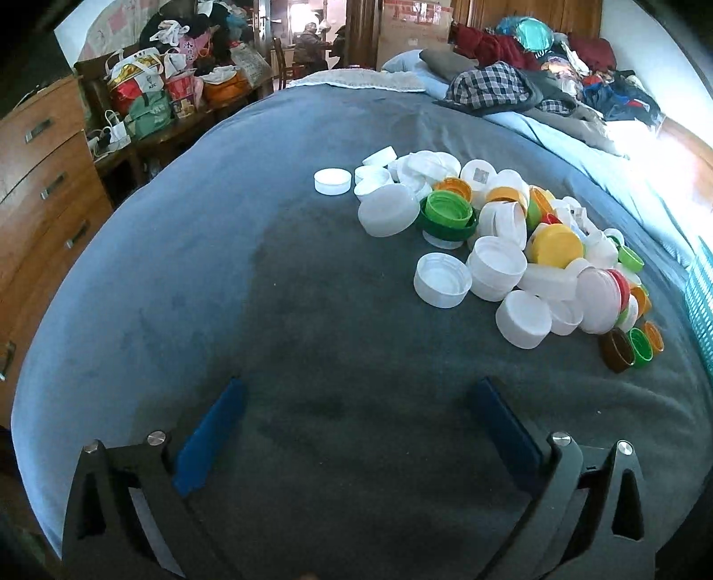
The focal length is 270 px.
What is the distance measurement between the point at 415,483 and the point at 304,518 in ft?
0.136

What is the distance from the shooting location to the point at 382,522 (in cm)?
7.1

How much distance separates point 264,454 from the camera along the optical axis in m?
0.085

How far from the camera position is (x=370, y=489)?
0.080m

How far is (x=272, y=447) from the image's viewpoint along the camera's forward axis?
0.286 feet

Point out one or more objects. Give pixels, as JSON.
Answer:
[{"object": "brown cap", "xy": [617, 350]}]

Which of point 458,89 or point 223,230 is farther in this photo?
point 458,89

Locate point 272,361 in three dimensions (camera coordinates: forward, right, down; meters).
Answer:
(0.110, -0.035, 0.025)

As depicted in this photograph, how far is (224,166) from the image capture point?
229 mm

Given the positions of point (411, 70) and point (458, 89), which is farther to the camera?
point (411, 70)

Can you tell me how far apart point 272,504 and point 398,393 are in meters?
0.066

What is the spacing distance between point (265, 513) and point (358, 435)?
0.046 meters

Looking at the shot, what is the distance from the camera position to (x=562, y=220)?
0.162 metres

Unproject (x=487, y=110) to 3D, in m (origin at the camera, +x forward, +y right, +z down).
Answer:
(0.525, 0.343, -0.501)

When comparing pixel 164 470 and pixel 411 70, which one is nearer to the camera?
pixel 164 470

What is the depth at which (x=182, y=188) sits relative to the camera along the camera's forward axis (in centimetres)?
20.4

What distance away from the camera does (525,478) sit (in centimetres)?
5.8

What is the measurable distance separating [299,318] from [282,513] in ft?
0.277
